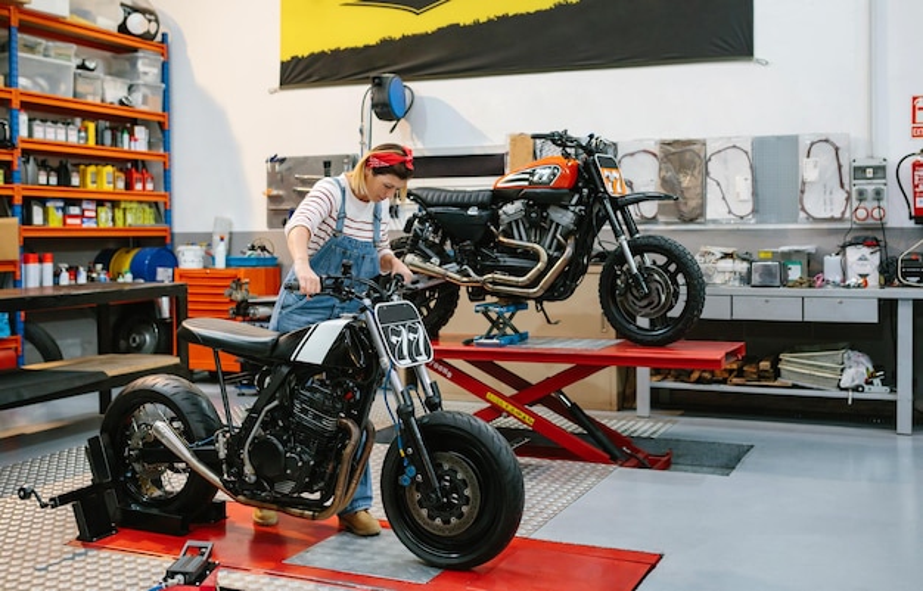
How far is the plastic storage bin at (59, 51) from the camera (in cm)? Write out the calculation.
Endpoints: (43, 49), (76, 53)
Real size: about 25.6 cm
Apparent size = sqrt((76 - 43)^2 + (53 - 49)^2) = 33 px
Focal length: about 980 px
Depth = focal length * real size / apparent size = 980 * 25.6 / 33 = 760.2 cm
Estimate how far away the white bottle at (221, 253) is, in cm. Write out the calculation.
Endpoints: (220, 234), (220, 268)
Real size: about 27.9 cm
Apparent size = 268 - 234 = 34 px
Depth = focal length * real size / apparent size = 980 * 27.9 / 34 = 804.2 cm
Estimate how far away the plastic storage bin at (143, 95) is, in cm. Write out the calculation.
Endpoints: (128, 97), (163, 97)
Real size: about 30.2 cm
Apparent size = 163 - 128 = 35 px
Depth = focal length * real size / apparent size = 980 * 30.2 / 35 = 845.6 cm
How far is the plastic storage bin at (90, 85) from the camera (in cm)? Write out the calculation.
Endpoints: (88, 71), (88, 100)
Real size: about 23.8 cm
Apparent size = 100 - 71 = 29 px
Depth = focal length * real size / apparent size = 980 * 23.8 / 29 = 804.3 cm
